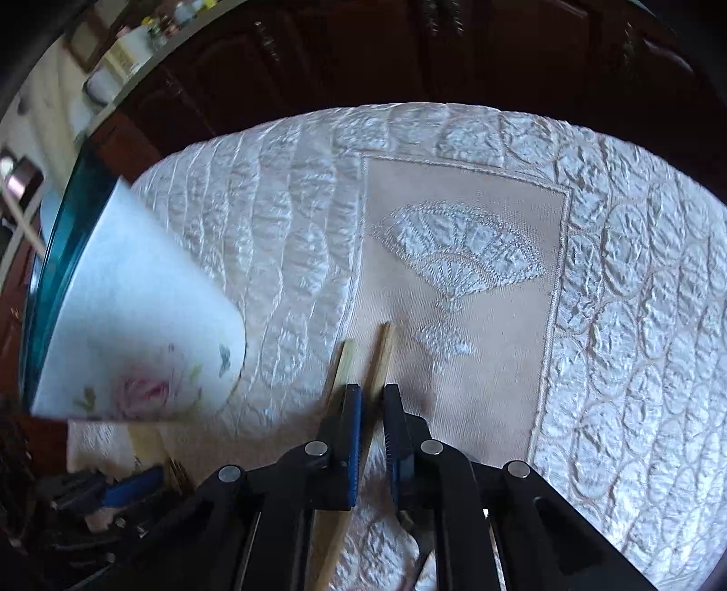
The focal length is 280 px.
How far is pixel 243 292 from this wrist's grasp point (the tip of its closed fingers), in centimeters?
8.3

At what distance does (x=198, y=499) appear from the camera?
5.0 cm

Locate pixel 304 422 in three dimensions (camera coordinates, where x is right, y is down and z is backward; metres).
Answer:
(-0.025, 0.041, -0.108)

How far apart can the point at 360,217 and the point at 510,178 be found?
0.061 metres

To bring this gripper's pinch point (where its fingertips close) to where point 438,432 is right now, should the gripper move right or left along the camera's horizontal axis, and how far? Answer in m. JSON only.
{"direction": "right", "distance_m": 0.025}

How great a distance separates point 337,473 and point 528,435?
6.7 centimetres

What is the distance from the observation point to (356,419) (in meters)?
0.088

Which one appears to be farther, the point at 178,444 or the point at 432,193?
the point at 178,444

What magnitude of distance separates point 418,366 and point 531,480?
2.24 inches

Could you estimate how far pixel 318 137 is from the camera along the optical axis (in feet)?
0.362

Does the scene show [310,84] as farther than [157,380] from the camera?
Yes

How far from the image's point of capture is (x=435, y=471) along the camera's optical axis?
66 mm

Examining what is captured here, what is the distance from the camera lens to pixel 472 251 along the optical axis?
0.093 metres

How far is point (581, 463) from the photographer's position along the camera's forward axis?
2.82 inches

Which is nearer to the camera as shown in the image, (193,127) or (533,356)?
(533,356)

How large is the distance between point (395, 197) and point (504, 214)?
4.2cm

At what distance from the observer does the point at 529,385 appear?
8.5 centimetres

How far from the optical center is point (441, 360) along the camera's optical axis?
0.098 m

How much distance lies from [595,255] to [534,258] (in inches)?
0.99

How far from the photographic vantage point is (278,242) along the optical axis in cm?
12.6

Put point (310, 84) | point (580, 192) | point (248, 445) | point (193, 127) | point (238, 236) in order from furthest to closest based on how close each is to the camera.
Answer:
point (193, 127) → point (310, 84) → point (238, 236) → point (248, 445) → point (580, 192)

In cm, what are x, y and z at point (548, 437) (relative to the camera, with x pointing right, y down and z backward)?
(6.5, 4.1, -7.9)

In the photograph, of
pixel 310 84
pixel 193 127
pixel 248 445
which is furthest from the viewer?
pixel 193 127

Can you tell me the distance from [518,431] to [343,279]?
0.090 metres

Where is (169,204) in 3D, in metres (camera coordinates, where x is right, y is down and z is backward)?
(-0.149, -0.089, -0.159)

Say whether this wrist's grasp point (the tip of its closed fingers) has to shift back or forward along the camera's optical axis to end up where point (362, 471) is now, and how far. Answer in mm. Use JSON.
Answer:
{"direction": "back", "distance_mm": 32}

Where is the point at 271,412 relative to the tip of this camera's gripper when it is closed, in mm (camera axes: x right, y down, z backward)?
(-43, 3, 16)
